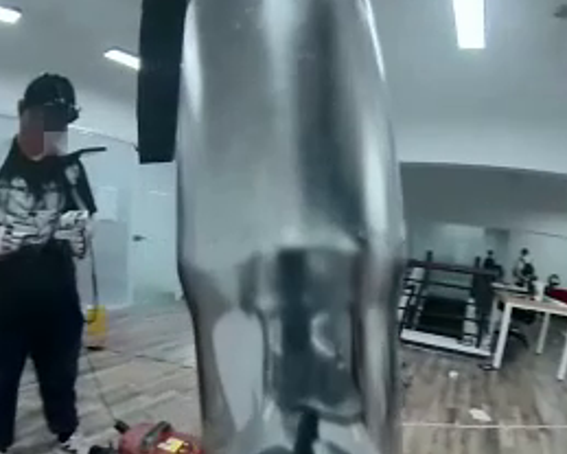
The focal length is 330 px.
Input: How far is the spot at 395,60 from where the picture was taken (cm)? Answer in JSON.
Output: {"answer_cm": 397.2}
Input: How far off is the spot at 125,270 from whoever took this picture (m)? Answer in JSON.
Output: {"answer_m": 4.738}
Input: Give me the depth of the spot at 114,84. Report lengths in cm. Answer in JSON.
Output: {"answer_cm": 442.2}
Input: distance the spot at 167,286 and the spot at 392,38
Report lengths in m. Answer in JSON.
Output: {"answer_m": 4.903}
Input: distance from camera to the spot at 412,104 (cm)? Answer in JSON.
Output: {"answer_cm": 390.0}
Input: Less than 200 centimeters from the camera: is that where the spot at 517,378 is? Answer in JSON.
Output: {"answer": false}
